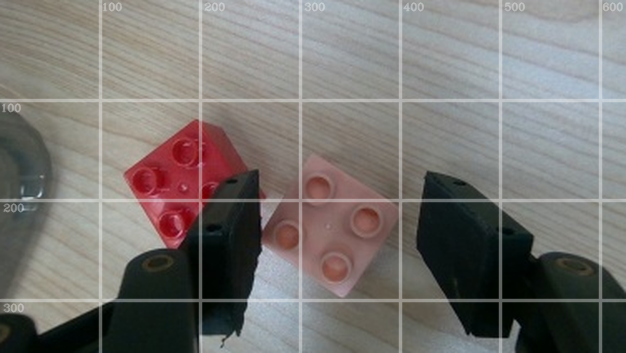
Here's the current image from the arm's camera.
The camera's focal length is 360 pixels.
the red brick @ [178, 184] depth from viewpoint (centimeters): 11.2
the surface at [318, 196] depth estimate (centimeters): 10.7
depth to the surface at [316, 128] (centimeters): 12.5
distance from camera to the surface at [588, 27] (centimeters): 11.4
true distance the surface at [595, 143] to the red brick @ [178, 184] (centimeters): 13.1
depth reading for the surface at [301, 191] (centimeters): 10.5
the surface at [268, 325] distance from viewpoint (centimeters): 12.8
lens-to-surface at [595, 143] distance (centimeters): 11.4
